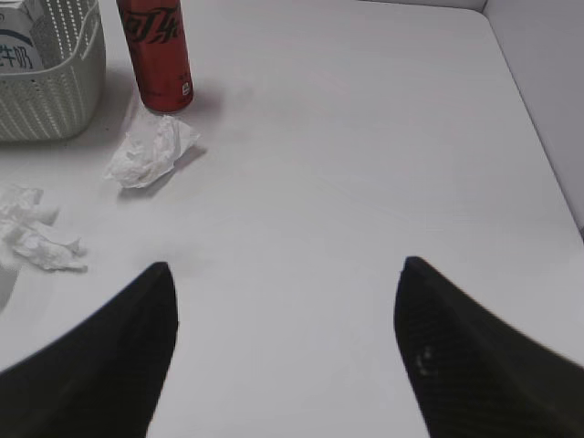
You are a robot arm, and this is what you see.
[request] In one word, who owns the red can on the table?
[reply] The photo cannot show who owns the can.
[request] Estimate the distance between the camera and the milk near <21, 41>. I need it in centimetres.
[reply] 47.9 cm.
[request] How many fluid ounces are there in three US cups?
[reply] Three US cups contain 24 US fluid ounces.
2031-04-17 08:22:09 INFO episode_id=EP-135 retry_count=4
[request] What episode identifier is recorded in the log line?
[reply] EP-135
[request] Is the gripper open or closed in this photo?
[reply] It is open.
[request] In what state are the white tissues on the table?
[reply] The white tissues are crumpled.
